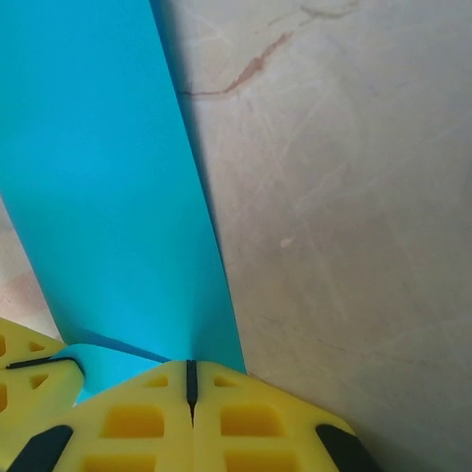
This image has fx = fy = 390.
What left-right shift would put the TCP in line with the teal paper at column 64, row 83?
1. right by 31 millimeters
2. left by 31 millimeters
2.
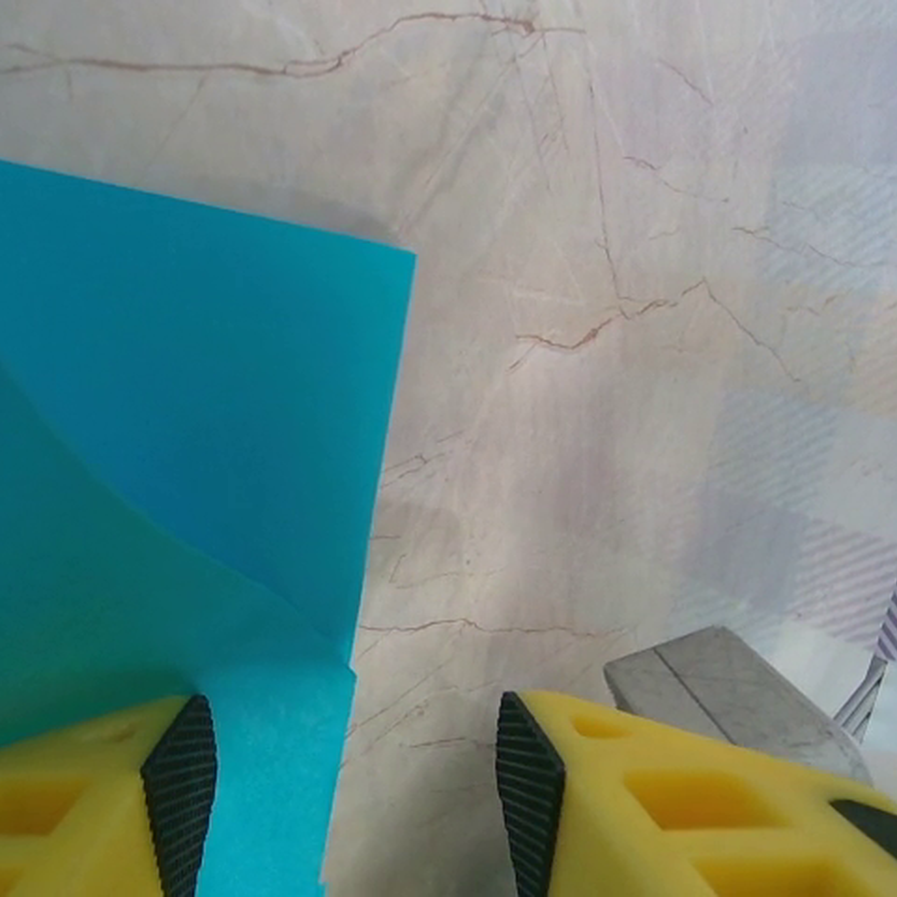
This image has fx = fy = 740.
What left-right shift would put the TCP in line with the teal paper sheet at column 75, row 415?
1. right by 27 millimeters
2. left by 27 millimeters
2.
